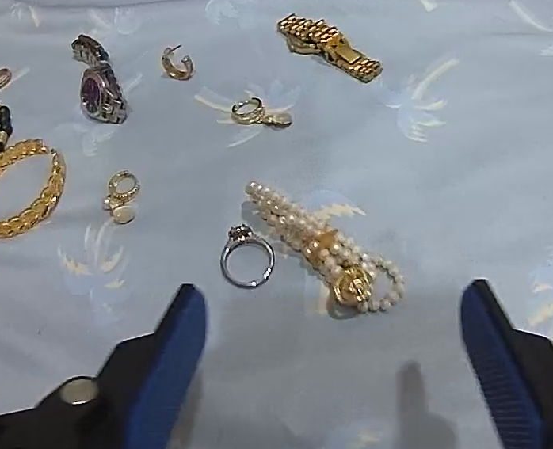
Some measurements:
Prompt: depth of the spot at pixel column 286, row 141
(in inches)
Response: About 8.4 in

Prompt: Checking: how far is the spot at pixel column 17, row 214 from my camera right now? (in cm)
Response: About 22.1 cm

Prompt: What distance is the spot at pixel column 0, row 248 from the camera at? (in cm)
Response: About 21.3 cm

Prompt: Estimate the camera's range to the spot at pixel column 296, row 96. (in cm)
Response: About 22.7 cm

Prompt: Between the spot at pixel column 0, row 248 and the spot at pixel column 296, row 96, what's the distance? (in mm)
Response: About 163 mm

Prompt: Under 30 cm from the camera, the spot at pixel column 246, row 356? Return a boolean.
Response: True

